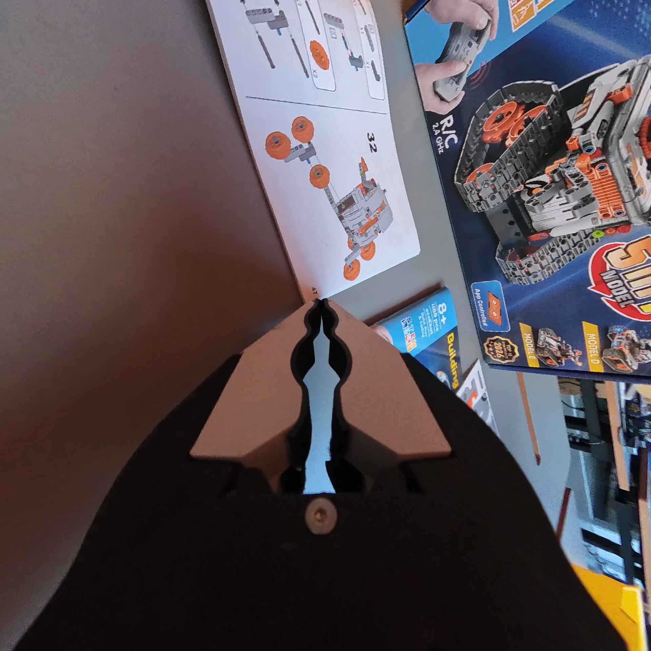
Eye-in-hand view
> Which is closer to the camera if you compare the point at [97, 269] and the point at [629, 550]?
the point at [97, 269]
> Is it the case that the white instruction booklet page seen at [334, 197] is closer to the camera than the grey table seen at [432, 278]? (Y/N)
Y
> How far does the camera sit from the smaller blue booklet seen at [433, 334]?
about 0.221 m
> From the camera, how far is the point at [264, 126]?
about 0.136 m
